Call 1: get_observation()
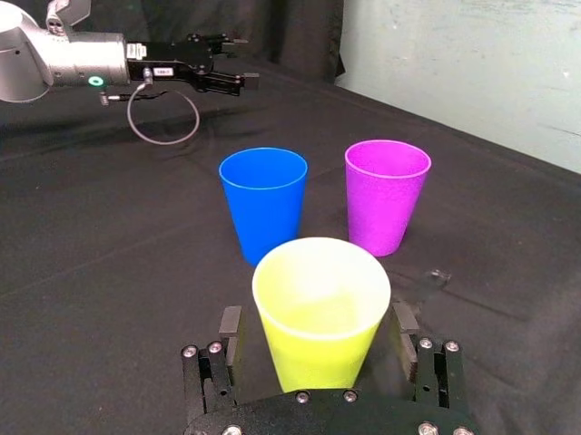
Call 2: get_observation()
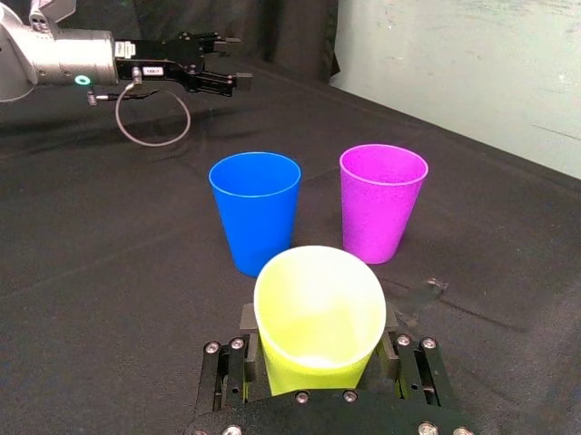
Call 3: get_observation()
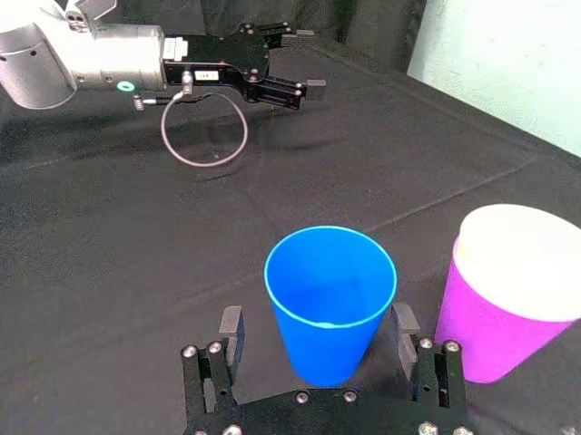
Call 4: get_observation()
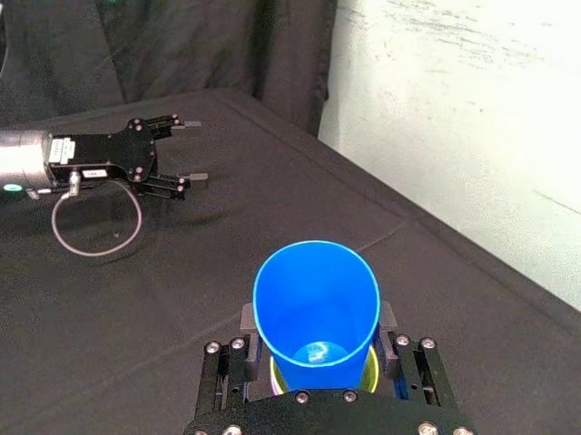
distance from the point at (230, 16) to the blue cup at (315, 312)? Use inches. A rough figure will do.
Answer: 29 inches
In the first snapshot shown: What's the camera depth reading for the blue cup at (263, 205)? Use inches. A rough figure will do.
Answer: 9 inches
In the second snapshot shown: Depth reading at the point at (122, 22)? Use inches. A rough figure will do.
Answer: 28 inches
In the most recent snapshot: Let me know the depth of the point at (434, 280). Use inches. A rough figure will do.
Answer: 15 inches
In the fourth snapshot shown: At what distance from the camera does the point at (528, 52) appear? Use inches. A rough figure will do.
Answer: 21 inches
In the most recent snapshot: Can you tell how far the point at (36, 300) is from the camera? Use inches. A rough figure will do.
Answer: 14 inches
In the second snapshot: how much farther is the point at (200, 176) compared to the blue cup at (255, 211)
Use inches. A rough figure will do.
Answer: 7 inches
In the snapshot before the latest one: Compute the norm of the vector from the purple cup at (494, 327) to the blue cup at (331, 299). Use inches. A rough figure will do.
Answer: 4 inches
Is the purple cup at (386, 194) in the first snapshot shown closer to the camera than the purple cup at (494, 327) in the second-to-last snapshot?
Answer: No
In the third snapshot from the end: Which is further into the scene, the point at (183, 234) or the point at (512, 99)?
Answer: The point at (512, 99)
